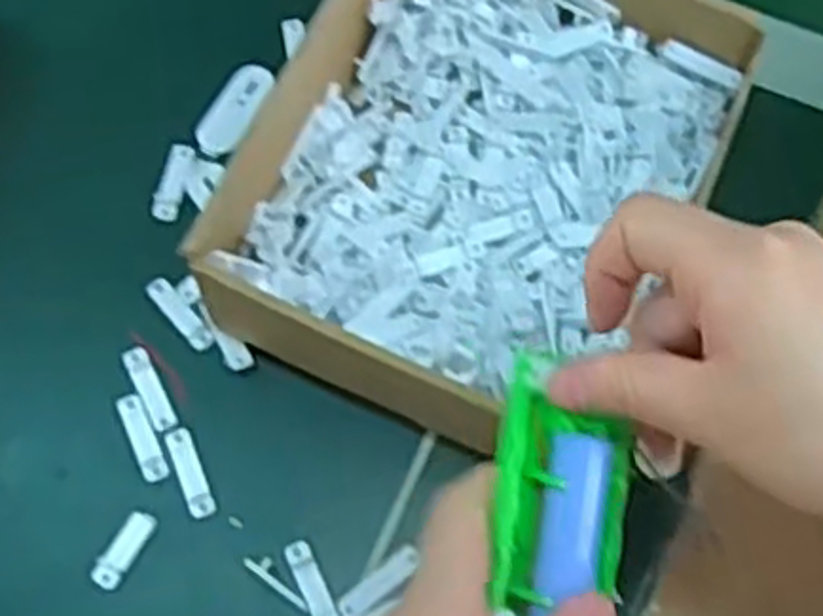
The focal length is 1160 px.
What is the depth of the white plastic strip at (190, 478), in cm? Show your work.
Edges: (175, 428), (207, 518)
Real span ≈ 3.9 cm
Span in the image = sqrt((207 - 175)^2 + (518 - 428)^2) = 96 px
Depth = focal length * real span / span in the image = 1160 * 3.9 / 96 = 47.1 cm
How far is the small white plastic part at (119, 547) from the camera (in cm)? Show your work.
Edges: (149, 513), (98, 588)
Real span ≈ 3.6 cm
Span in the image = sqrt((149 - 98)^2 + (588 - 513)^2) = 91 px
Depth = focal length * real span / span in the image = 1160 * 3.6 / 91 = 45.9 cm
